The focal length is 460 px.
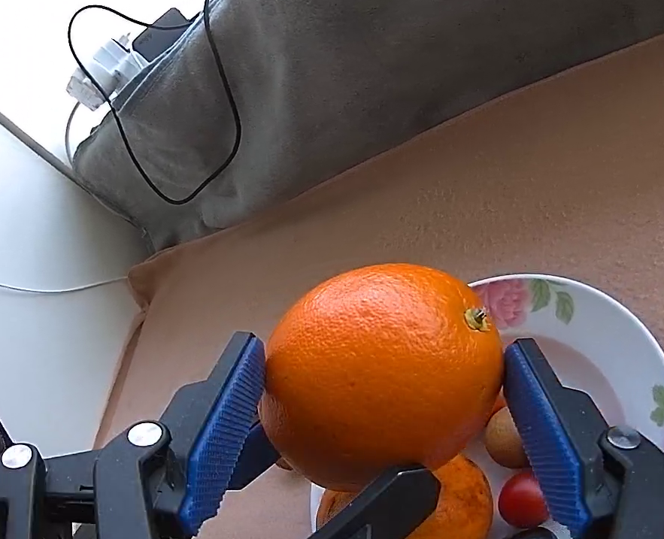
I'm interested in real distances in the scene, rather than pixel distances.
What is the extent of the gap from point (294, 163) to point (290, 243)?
0.08m

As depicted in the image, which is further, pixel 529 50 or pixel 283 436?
pixel 529 50

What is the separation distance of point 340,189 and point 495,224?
0.17m

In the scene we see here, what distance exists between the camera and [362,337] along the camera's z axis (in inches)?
4.35

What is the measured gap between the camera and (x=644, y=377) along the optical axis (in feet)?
0.47

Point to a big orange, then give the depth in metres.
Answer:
(380, 372), 0.106 metres

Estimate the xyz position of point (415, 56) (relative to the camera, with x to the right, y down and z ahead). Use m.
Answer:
(0.053, -0.140, 0.279)

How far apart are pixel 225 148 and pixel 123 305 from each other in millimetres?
313

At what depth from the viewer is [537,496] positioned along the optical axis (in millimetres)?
153

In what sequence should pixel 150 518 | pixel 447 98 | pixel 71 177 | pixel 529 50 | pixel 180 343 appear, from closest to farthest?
1. pixel 150 518
2. pixel 529 50
3. pixel 447 98
4. pixel 180 343
5. pixel 71 177

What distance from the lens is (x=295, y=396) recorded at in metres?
0.11

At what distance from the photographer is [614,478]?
0.07m

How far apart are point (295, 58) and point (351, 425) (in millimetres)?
265

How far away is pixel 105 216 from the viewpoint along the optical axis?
23.49 inches

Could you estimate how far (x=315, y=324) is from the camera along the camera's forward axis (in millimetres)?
118

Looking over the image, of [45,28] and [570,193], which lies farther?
[45,28]

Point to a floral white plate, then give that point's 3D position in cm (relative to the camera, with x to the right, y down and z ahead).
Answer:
[640, 346], at (11.5, 3.2, 14.7)

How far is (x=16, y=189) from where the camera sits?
501 mm

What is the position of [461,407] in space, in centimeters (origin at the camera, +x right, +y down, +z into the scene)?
(3.0, 3.4, 10.6)
